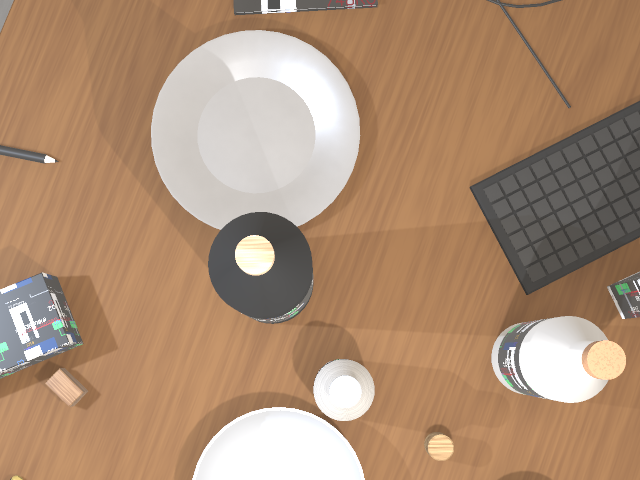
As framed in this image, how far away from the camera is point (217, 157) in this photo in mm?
1107

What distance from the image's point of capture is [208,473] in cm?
104.5

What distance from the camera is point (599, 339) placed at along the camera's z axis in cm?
87.5

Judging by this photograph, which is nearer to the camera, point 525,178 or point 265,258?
point 265,258

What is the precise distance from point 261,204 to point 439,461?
1.081 feet

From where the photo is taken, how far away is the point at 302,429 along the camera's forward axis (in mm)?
1059

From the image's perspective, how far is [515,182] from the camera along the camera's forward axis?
109.2cm

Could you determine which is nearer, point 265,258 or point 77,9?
point 265,258

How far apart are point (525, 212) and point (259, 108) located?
306mm

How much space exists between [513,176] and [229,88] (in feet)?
1.050

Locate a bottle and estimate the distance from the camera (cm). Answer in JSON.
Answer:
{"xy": [343, 389], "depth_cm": 95.1}

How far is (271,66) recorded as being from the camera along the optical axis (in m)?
1.114

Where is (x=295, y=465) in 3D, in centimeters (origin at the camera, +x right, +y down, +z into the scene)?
(-2.6, 23.5, 107.2)

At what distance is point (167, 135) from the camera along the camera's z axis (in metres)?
1.099

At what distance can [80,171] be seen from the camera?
43.68 inches

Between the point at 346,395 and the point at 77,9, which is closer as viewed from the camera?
the point at 346,395

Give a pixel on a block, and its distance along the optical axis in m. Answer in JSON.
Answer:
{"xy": [66, 387], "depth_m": 1.060}

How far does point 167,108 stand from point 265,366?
0.295 metres

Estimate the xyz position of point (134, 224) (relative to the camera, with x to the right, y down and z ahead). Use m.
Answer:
(-0.199, -0.017, 1.103)
